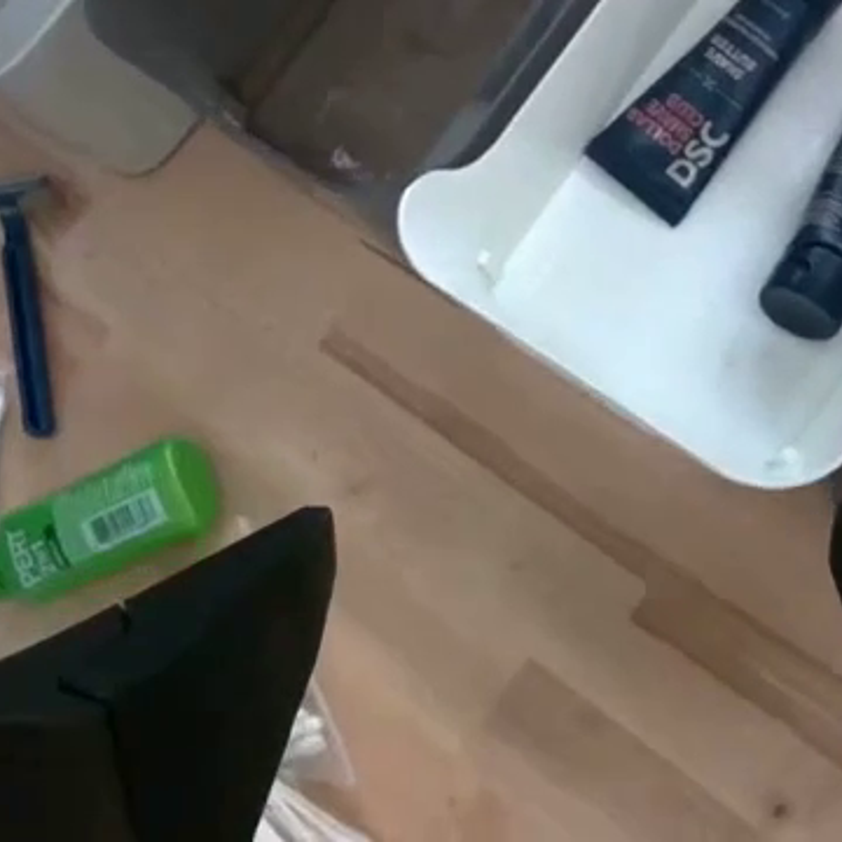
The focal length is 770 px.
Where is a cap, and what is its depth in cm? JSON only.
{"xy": [817, 284], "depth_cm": 24.3}
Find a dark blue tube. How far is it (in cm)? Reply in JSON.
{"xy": [660, 150], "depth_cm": 27.9}
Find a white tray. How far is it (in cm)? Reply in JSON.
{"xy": [618, 293], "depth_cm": 28.1}
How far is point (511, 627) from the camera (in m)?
0.269
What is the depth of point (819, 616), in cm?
25.4
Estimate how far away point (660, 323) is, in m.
0.277
